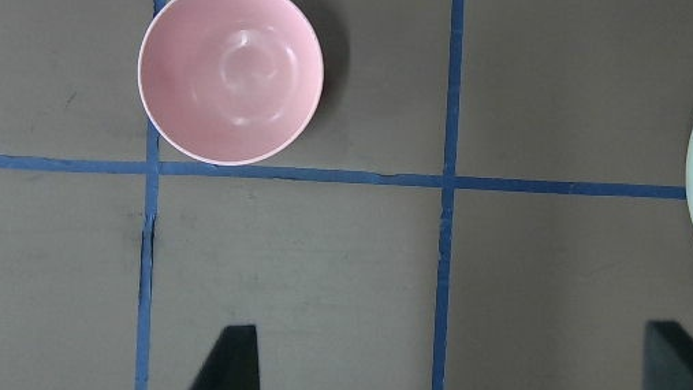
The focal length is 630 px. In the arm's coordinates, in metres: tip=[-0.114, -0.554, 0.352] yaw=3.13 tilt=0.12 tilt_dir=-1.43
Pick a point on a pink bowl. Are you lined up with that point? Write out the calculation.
Pink bowl: at (231, 63)
Spot straight below the gripper: (421, 185)
Offset right in the image: about -0.151 m
Offset up in the image: about 0.098 m
Image right, in the arm's axes = (cos(yaw), sin(yaw)) = (cos(3.13), sin(3.13)) = (-1.000, 0.012)
Image up, in the arm's axes = (-sin(yaw), cos(yaw)) = (-0.012, -1.000)
Move = offset right * image right + offset up * image up = -0.151 * (-1.000, 0.012) + 0.098 * (-0.012, -1.000) = (0.150, -0.100) m
New position = tip + move = (-0.114, -0.554) + (0.150, -0.100) = (0.036, -0.654) m
Distance to move = sqrt(0.150^2 + (-0.100)^2) = 0.180 m
Lined up (within 0.02 m)? 0.180 >= 0.02, so no
